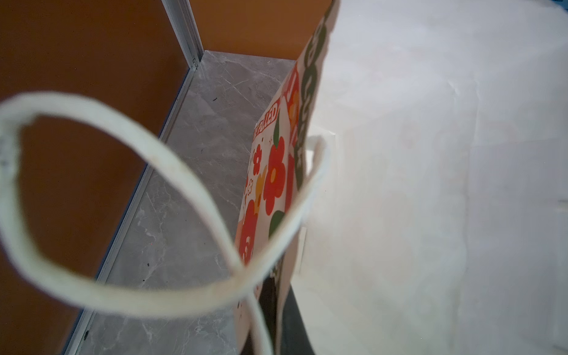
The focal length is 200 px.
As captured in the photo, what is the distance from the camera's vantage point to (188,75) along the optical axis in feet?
1.65

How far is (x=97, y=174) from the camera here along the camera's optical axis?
0.32 meters

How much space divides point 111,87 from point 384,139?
1.373 feet

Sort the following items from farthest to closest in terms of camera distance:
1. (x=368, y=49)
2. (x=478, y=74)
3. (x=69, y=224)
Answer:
(x=69, y=224) → (x=478, y=74) → (x=368, y=49)

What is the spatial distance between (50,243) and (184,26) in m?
0.48

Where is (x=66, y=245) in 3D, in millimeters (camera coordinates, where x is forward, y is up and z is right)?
(283, -91, -308)

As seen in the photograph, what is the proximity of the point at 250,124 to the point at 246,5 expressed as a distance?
25.1 centimetres

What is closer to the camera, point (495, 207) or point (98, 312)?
point (495, 207)

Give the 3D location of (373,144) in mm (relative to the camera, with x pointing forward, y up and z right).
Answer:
(196, 29, 85)

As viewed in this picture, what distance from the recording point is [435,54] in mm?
144

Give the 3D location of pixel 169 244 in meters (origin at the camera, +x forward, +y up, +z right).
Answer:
(0.343, -0.104, -0.193)

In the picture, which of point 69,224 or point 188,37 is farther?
point 188,37

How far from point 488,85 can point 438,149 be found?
0.05 m

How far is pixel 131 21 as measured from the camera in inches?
13.78

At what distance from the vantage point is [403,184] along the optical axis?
20.0 centimetres

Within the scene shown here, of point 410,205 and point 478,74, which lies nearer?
point 478,74

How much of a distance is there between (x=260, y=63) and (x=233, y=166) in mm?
279

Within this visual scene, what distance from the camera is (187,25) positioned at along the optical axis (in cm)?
48.1

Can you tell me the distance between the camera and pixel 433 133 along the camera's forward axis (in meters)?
0.18

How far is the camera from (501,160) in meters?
0.17

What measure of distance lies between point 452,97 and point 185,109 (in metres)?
0.47

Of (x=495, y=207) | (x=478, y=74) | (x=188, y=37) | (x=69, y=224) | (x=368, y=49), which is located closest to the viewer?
(x=368, y=49)

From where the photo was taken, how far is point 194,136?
426 millimetres
